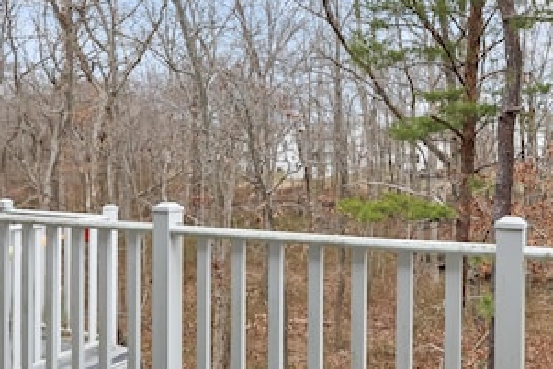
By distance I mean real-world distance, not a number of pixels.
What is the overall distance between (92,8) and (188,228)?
831cm

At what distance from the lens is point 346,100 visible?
11886 millimetres

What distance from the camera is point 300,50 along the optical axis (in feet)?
32.9

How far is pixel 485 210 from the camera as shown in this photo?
6206 millimetres

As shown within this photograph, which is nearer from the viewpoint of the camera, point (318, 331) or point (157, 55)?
point (318, 331)

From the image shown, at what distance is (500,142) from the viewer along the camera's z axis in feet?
15.1

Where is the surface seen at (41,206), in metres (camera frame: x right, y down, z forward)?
(-3.52, 0.30, 10.09)

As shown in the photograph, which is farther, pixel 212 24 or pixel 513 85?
pixel 212 24

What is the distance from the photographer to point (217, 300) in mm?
10626

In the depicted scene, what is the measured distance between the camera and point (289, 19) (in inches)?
374

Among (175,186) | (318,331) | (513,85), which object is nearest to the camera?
(318,331)

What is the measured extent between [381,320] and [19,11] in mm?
8023

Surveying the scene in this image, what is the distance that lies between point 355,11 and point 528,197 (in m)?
4.38

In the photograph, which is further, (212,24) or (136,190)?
(136,190)

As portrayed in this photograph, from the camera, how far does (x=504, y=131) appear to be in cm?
455

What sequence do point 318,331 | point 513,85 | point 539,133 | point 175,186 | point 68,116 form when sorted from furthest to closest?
point 175,186 → point 68,116 → point 539,133 → point 513,85 → point 318,331

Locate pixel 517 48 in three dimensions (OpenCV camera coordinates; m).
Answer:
(1.83, -1.04, 4.39)

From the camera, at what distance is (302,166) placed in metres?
9.93

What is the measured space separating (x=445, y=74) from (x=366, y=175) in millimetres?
6773

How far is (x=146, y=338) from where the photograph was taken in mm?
10822

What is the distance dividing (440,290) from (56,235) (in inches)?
346

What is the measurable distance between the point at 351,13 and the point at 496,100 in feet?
6.56

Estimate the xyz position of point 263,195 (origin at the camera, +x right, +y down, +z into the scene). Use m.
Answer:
(-0.15, 0.14, 8.69)
